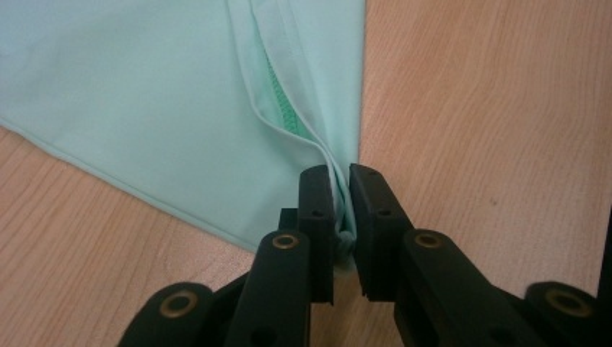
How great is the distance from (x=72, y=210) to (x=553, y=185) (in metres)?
0.183

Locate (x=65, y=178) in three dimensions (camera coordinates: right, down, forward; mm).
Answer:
(-98, 2, 126)

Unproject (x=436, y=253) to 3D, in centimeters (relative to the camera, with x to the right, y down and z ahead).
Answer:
(2.8, 1.7, 6.7)

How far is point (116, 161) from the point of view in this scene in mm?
111

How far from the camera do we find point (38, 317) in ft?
0.357

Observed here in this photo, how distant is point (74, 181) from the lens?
126 millimetres

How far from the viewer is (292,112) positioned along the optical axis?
0.384ft

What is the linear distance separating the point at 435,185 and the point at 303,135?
5.3 centimetres

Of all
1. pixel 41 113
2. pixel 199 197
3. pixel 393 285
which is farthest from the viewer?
pixel 41 113

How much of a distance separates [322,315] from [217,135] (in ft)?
0.242

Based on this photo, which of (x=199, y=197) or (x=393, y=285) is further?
(x=199, y=197)

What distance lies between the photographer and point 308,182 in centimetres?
9.1

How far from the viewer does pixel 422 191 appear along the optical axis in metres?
0.117

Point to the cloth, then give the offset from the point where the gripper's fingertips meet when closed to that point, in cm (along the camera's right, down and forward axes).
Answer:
(146, 94), offset (-7.5, -4.0, 1.4)

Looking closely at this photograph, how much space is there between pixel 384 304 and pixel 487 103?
0.295 feet

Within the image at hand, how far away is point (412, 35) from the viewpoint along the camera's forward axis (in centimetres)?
14.1

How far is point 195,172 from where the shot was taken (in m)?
0.109

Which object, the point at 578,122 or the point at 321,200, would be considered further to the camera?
the point at 578,122
